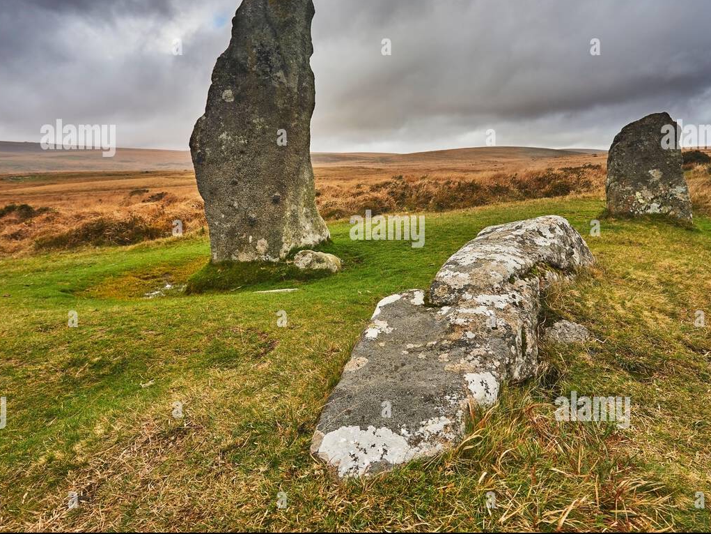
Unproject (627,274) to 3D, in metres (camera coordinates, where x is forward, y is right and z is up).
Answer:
(8.43, 5.67, -0.15)

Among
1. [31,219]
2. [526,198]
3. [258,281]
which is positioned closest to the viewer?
[258,281]

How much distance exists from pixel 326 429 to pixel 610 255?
8720mm

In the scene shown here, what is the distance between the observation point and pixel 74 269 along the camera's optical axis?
15.4 metres

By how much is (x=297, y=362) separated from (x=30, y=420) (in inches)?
135

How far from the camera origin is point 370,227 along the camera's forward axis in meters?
18.0

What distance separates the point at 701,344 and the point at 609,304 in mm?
1397

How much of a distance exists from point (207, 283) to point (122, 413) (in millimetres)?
6755

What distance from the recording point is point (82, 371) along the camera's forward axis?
6.91 meters

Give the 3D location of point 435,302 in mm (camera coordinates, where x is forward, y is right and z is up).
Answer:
(5890, 1137, -502)

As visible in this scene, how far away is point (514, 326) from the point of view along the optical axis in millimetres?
5203

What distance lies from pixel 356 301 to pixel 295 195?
465cm

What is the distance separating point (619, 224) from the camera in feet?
44.0

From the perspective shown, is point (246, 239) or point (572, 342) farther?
point (246, 239)

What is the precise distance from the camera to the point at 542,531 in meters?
2.86

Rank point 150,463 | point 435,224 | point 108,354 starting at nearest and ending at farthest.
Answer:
1. point 150,463
2. point 108,354
3. point 435,224

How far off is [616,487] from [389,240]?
40.3 ft

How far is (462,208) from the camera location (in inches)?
888

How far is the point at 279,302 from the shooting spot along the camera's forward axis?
9.49 m

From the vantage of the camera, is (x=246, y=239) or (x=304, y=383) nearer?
(x=304, y=383)

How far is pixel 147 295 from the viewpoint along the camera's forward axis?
12157 millimetres

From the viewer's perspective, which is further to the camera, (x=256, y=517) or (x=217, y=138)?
(x=217, y=138)

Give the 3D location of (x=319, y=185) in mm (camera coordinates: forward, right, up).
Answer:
(48732, -3922, 9365)
